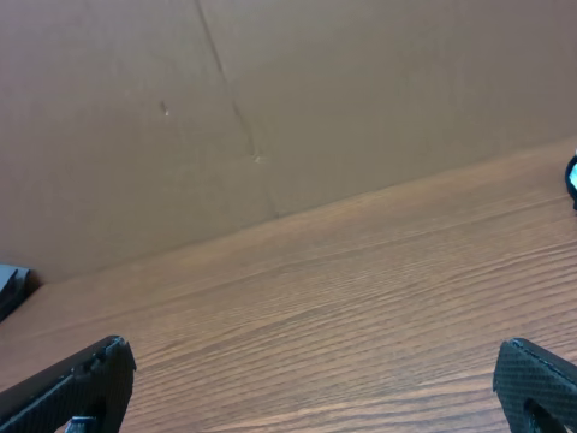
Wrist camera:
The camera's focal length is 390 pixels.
What's the distance to the surface at <90, 112> from the camera position? Roughly is fine.
0.59 m.
Quick one: depth of the surface at <349, 220>? Roughly is fine.
0.56 m.
Find the depth of the surface at <358, 247>. Roughly is fine.
0.49 m.
Check if the surface at <409, 59> is closer to camera than the surface at <534, 242>. Return a boolean.
False
Find the depth of the surface at <71, 199>. Roughly is fine.
0.65 m.
i need the depth for the surface at <277, 324>
Roughly is fine.
0.41 m.
Distance of the surface at <534, 242> relative to the surface at <71, 199>? Roughly is fine.
0.66 m.
